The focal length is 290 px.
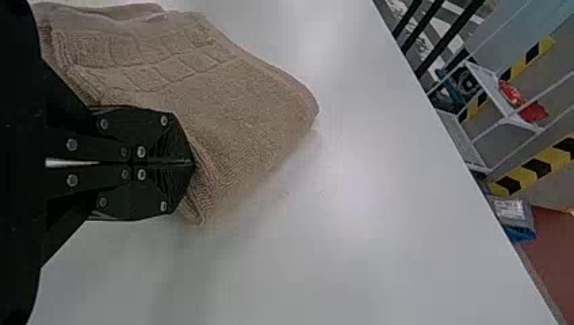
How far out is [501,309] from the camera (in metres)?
0.277

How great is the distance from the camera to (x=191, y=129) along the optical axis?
0.800 feet

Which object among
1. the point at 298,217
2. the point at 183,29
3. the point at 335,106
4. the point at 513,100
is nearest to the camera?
the point at 298,217

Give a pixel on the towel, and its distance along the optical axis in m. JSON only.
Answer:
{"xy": [251, 107], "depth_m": 0.286}

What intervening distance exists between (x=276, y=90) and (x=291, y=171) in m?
0.092

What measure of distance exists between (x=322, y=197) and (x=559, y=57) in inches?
88.77

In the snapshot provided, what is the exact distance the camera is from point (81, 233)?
0.186 meters

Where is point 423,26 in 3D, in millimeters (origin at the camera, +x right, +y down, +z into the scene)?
(983, -1006, 2178)

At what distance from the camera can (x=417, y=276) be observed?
26.3 centimetres

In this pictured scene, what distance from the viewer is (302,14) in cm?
52.7

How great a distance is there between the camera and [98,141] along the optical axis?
0.415 feet

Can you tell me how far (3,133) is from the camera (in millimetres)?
94

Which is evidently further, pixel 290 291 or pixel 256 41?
pixel 256 41

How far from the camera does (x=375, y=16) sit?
0.674 m

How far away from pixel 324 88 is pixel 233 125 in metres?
0.179

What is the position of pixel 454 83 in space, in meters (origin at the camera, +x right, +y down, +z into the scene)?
(1.348, -0.646, 2.419)

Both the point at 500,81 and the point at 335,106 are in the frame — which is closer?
the point at 335,106

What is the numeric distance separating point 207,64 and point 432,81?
274.2 cm
